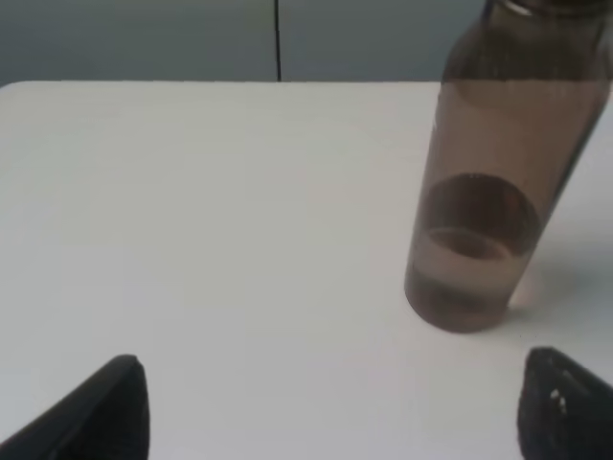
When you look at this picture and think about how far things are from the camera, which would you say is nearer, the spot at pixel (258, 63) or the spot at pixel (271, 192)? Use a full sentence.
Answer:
Of the spot at pixel (258, 63) and the spot at pixel (271, 192), the shallower in depth is the spot at pixel (271, 192).
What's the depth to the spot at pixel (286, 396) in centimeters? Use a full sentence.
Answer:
Measured from the camera, the spot at pixel (286, 396) is 31.8 centimetres away.
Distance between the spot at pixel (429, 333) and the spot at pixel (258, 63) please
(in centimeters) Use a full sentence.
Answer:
Measured point to point, the spot at pixel (429, 333) and the spot at pixel (258, 63) are 42.0 centimetres apart.
